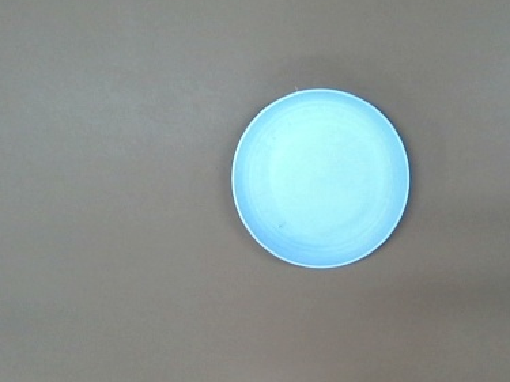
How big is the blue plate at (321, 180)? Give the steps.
Physical span ~ 20.0 cm
Edge pixels: (320, 89), (320, 268)
Apparent span = 268 - 89 = 179 px
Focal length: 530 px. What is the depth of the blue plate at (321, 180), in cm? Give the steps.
Depth = focal length * physical span / apparent span = 530 * 20.0 / 179 = 59.2 cm
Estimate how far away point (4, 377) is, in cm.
67.5
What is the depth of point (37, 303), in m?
0.654
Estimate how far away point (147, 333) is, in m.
0.658
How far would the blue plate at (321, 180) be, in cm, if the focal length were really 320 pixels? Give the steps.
Depth = focal length * physical span / apparent span = 320 * 20.0 / 179 = 35.8 cm
